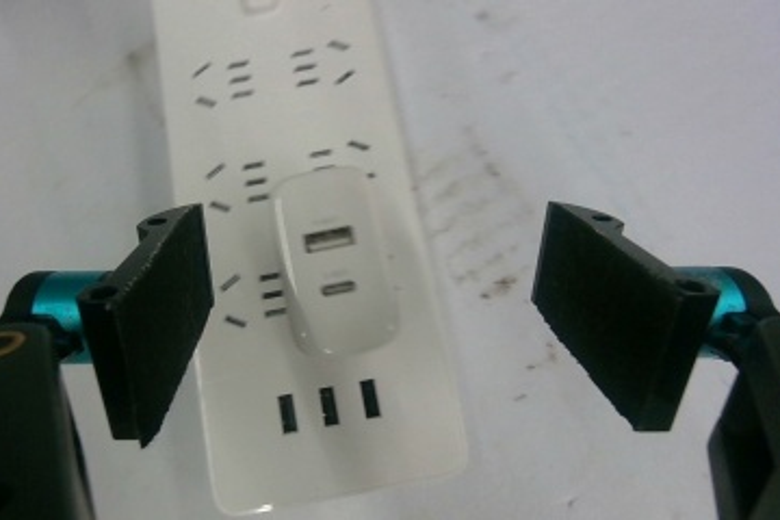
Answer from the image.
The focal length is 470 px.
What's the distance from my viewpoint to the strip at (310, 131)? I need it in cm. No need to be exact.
18 centimetres

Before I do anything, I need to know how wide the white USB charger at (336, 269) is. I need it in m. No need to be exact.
0.03 metres

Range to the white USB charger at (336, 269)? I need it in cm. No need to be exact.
17 centimetres

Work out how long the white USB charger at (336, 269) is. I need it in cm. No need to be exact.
7 centimetres

